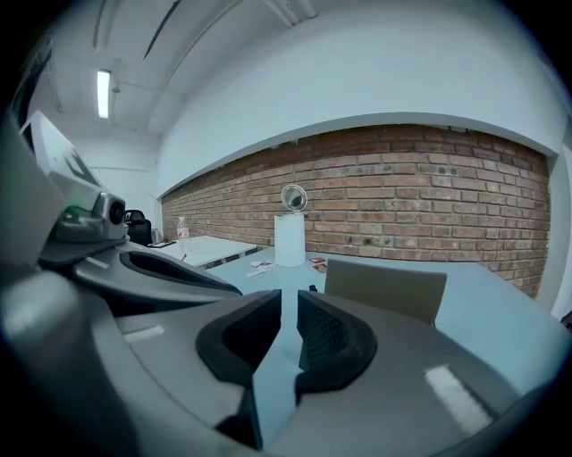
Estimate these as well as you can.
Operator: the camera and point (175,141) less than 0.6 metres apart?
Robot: No.
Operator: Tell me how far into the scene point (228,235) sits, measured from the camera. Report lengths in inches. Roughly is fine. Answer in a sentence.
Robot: Looking through the camera, point (228,235) is about 44 inches away.
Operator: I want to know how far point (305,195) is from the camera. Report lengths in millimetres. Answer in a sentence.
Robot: The camera sees point (305,195) at a depth of 581 millimetres.
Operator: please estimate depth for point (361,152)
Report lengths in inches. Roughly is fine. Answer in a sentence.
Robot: The camera is separated from point (361,152) by 22 inches.
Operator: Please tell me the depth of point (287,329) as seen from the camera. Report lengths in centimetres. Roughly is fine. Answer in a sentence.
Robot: From the lens, point (287,329) is about 23 centimetres away.
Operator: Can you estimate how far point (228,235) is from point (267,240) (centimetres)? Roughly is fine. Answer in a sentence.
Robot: Taking depth into account, point (267,240) and point (228,235) are 43 centimetres apart.
